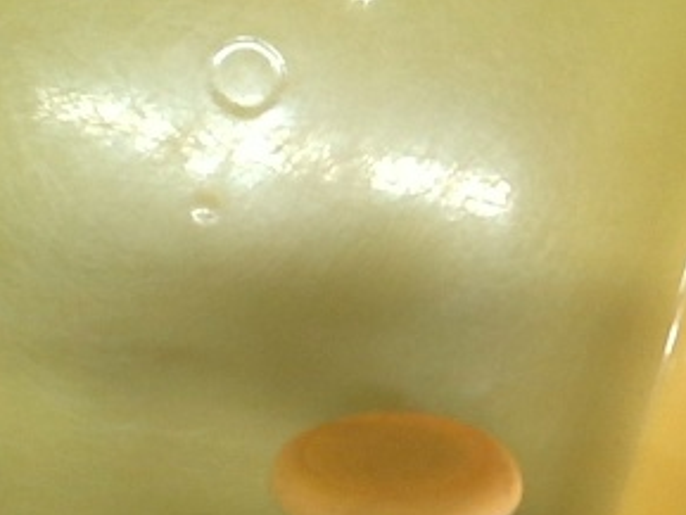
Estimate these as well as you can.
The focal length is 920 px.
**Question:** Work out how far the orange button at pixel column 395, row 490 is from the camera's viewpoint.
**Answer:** Around 0.144 metres.

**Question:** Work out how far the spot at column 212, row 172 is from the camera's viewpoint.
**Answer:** Around 0.202 metres.

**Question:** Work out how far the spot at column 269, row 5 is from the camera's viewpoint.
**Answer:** Around 0.201 metres.

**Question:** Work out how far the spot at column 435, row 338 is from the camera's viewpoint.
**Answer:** Around 0.204 metres.

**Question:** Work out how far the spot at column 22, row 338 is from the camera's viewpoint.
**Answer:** Around 0.202 metres.

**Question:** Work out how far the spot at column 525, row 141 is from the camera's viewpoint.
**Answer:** Around 0.203 metres.

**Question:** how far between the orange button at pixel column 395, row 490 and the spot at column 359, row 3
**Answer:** Roughly 0.108 metres in a straight line.

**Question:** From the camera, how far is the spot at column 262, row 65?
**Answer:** The spot at column 262, row 65 sits about 0.202 metres away.

